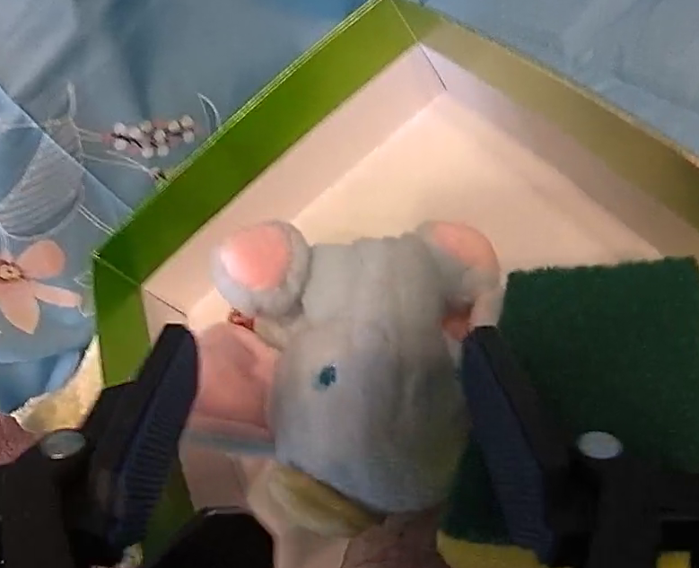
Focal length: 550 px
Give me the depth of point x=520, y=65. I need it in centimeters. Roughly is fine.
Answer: 18 cm
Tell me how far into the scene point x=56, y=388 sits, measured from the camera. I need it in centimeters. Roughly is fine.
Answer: 39 cm
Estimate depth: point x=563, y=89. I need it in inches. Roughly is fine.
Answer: 6 in
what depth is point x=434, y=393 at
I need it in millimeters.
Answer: 139 mm
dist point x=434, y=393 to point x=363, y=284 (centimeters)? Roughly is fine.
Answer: 4 cm
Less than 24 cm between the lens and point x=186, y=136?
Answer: No
